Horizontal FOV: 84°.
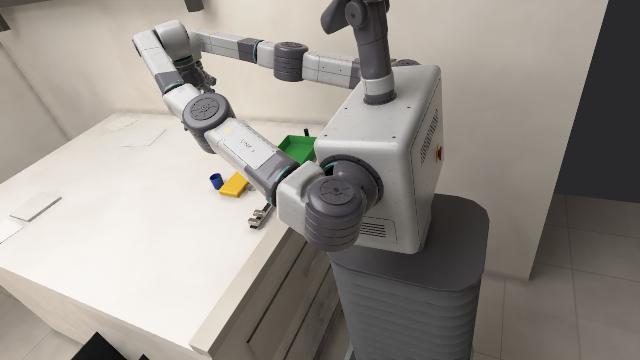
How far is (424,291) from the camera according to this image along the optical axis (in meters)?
0.827

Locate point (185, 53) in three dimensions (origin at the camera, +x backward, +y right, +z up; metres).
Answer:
(-0.973, -0.367, 0.345)

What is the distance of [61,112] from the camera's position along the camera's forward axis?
8.854 ft

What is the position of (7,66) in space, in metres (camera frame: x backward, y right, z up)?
(-2.490, -2.184, 0.793)

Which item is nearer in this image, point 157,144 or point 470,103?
point 470,103

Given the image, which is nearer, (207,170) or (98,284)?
(98,284)

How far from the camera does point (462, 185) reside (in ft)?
5.349

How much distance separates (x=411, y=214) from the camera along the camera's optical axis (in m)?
0.670

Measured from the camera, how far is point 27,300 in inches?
72.39

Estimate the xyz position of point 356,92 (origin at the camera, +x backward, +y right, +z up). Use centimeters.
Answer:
(-78.0, 8.0, 19.2)

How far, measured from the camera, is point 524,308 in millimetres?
1740

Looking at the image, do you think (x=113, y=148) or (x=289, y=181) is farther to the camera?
(x=113, y=148)

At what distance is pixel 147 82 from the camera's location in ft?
6.816

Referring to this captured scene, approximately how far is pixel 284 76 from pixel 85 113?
2216 mm

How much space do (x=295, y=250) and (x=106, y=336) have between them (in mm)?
938

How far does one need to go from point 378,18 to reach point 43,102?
305.7 cm

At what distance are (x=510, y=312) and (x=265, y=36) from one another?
1.739 meters

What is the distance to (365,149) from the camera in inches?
24.08

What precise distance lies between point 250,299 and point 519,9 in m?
1.215

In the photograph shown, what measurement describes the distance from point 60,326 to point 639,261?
3.083 m

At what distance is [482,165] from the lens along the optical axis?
1.525 meters

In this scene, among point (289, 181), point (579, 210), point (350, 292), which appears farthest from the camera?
point (579, 210)

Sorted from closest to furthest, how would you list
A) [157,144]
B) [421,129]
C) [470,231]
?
[421,129], [470,231], [157,144]
